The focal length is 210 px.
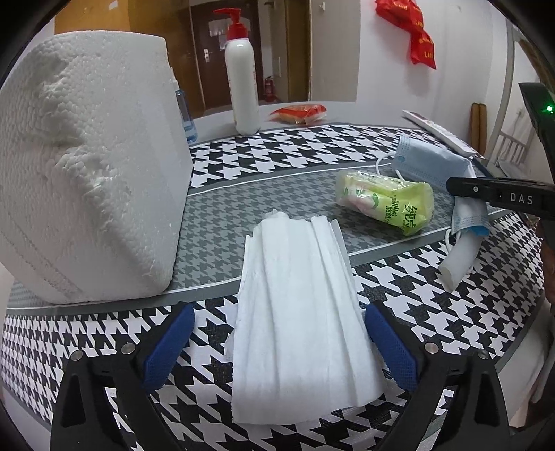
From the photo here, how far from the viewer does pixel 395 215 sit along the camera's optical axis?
0.436 ft

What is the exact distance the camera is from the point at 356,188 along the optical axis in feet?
0.446

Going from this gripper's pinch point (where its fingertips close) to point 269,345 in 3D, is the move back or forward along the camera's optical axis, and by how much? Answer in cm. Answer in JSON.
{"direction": "back", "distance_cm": 3.8}

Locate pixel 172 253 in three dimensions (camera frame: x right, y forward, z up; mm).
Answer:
(-75, 138, -8)

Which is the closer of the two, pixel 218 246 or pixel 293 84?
pixel 218 246

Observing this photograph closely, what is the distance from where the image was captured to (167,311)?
120 millimetres

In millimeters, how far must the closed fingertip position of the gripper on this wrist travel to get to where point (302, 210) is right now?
75

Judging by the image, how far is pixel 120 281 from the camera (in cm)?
10.4

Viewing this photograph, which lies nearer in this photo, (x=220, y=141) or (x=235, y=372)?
(x=235, y=372)

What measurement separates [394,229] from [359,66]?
1298 millimetres

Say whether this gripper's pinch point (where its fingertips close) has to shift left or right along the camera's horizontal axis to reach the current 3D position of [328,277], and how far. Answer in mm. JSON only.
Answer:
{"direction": "right", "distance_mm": 27}

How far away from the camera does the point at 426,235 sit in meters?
0.148

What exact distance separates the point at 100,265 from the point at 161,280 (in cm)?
4.2

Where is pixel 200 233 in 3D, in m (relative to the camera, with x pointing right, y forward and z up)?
(-0.062, 0.161, 0.006)

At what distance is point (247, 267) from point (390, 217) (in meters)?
0.102

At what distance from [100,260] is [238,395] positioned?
0.100 metres

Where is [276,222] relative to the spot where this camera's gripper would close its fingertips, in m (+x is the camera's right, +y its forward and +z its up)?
(-0.001, 0.005, 0.047)

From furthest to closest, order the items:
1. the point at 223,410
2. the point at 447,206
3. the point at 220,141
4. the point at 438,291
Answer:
the point at 220,141 > the point at 447,206 > the point at 438,291 > the point at 223,410

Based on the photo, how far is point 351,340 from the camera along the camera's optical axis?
9.2 centimetres

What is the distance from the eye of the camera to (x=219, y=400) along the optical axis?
8.6 cm

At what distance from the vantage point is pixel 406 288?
0.398 ft

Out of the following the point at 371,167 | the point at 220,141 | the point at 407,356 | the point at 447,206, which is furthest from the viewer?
the point at 220,141

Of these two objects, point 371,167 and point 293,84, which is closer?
point 371,167

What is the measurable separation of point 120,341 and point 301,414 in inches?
4.82

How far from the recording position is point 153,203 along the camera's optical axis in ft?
0.378

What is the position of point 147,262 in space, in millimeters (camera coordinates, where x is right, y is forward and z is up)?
(-74, 103, -12)

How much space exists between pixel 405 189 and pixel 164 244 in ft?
0.562
